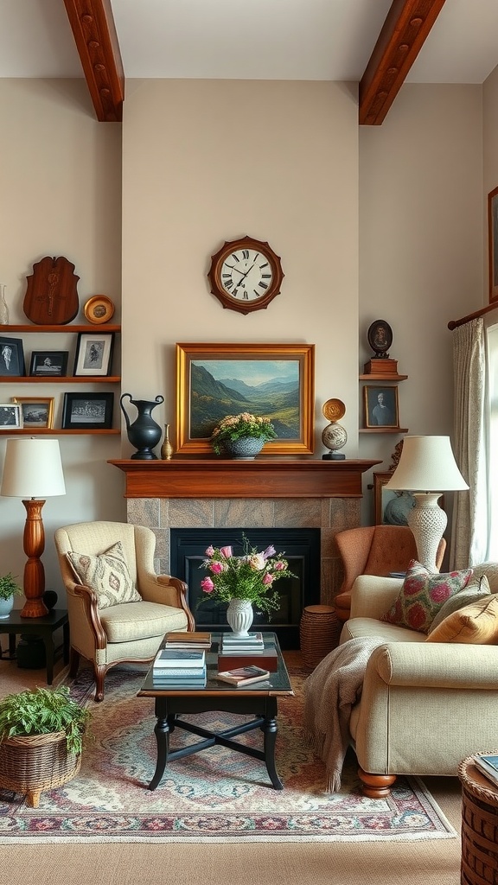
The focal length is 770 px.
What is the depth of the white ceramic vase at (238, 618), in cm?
369.3
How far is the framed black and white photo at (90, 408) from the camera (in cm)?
572.7
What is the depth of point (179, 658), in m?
3.264
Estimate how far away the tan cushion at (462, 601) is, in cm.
360.9
